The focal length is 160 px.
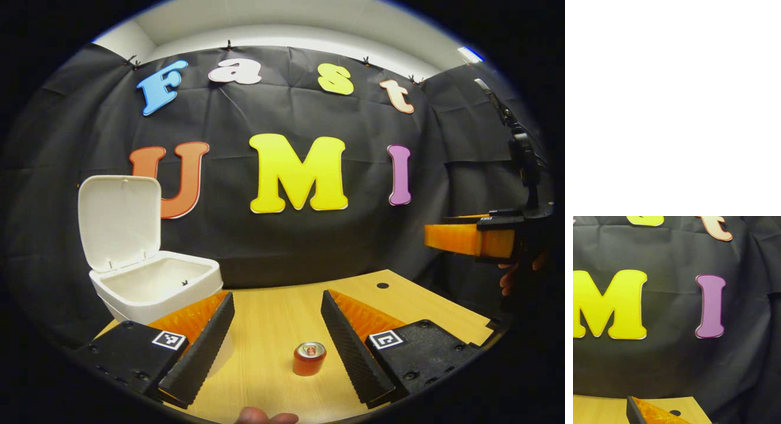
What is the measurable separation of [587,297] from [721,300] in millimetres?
582

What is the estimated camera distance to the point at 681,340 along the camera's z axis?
65.1cm

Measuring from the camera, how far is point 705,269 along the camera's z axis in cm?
69.8

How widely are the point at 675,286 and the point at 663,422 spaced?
0.59 m

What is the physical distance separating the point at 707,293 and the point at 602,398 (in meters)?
0.72

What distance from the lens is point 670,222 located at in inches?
26.85

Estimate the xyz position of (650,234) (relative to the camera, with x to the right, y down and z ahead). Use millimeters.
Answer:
(-70, -443, 632)

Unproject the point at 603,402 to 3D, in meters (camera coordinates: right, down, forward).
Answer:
(-0.287, 0.428, 0.559)

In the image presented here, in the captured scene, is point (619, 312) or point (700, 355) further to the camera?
point (700, 355)

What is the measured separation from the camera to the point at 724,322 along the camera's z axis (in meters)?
0.72

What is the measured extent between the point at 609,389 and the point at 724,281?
77.7 cm

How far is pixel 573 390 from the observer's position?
53.1 cm

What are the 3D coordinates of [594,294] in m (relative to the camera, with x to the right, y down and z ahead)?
(-0.306, -0.117, 0.531)

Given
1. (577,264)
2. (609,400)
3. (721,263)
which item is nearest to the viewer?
(577,264)

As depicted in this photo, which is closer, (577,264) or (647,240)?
(577,264)

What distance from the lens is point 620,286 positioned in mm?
564

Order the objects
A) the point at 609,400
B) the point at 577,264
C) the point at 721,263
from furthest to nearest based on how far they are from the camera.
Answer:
the point at 721,263 > the point at 609,400 > the point at 577,264

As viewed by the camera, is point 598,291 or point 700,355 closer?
point 598,291

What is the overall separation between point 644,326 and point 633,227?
0.52m

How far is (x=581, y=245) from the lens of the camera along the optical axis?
518 millimetres

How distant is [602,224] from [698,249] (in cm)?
46.9

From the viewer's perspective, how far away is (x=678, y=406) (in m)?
0.65

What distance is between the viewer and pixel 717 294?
69.7 centimetres
